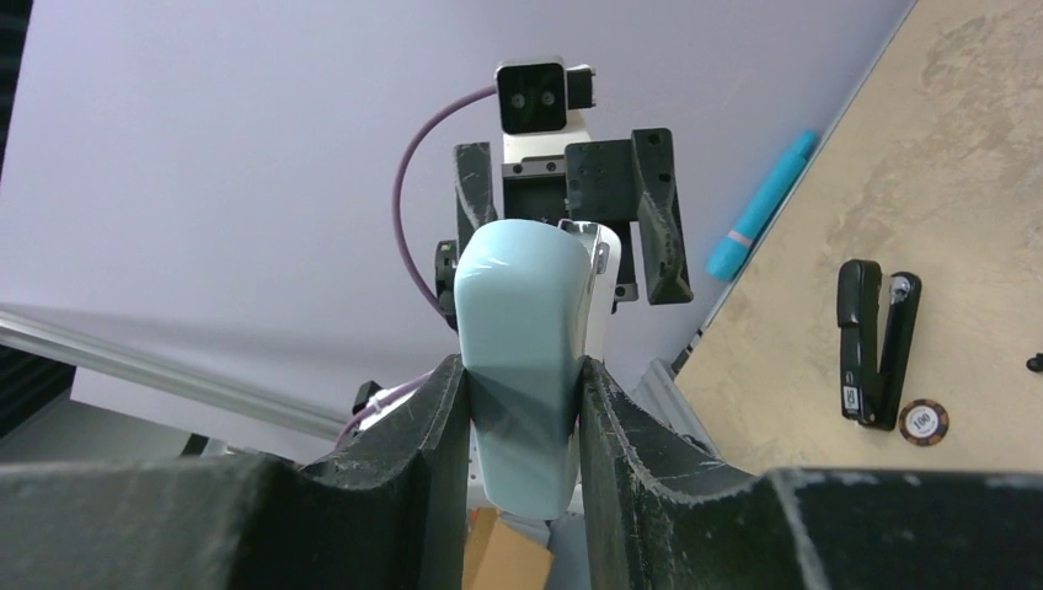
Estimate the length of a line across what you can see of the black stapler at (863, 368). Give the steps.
Physical span ≈ 13.4 cm
Opposite edges: (854, 419), (881, 274)
Span in the image = √((881 − 854)² + (419 − 274)²) = 147 px
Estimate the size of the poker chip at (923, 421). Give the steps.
Physical span ≈ 3.8 cm
Opposite edges: (923, 400), (923, 445)
Span in the image = 445 − 400 = 45 px
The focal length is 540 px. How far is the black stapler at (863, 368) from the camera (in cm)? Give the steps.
Depth = focal length × physical span / span in the image = 540 × 13.4 / 147 = 49.2 cm
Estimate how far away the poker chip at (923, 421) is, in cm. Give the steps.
Depth = focal length × physical span / span in the image = 540 × 3.8 / 45 = 45.6 cm
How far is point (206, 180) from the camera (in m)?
0.69
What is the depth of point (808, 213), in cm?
66.6
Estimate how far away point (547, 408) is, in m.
0.13
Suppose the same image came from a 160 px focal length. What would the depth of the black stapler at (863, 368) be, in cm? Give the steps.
Depth = focal length × physical span / span in the image = 160 × 13.4 / 147 = 14.6 cm
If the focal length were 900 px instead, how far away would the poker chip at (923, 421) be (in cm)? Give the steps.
Depth = focal length × physical span / span in the image = 900 × 3.8 / 45 = 76.0 cm
